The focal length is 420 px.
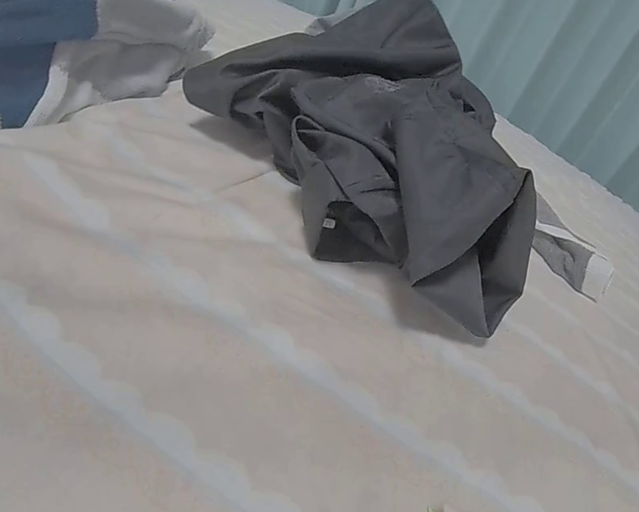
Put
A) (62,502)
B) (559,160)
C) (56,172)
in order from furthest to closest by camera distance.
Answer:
(559,160), (56,172), (62,502)

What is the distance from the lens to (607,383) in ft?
0.97

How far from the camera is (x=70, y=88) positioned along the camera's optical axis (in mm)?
337

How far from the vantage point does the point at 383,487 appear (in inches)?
6.89

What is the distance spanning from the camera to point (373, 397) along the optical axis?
217mm

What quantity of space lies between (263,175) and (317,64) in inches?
4.04

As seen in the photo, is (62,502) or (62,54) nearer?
(62,502)

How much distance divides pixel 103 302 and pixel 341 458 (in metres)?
0.15

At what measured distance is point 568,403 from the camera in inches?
10.18

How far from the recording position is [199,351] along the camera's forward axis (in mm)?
208

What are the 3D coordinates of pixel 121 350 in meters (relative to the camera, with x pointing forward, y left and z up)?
(0.195, 0.097, -0.042)

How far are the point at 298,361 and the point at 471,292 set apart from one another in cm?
12.1

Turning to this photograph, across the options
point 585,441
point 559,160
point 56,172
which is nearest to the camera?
point 585,441

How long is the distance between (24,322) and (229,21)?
2.574ft

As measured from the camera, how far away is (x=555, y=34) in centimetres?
108.8

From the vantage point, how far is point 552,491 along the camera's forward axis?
0.636 ft

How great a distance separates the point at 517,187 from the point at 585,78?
4.076ft

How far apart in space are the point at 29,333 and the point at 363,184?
198 millimetres

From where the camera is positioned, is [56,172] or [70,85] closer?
[56,172]

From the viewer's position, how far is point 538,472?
0.663 ft

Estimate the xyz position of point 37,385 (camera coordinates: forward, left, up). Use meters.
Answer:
(0.167, 0.127, -0.052)

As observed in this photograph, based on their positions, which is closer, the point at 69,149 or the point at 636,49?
the point at 69,149

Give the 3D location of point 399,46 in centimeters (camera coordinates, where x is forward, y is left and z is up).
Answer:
(37.6, -6.8, 19.7)
